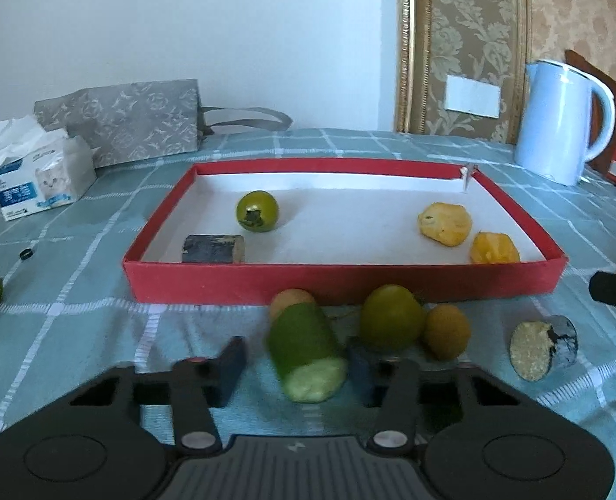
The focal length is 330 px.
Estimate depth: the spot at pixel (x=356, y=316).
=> Approx. 194 millimeters.
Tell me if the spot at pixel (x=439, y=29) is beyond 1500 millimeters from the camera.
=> No.
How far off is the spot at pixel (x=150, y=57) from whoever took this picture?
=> Approx. 619 millimeters.
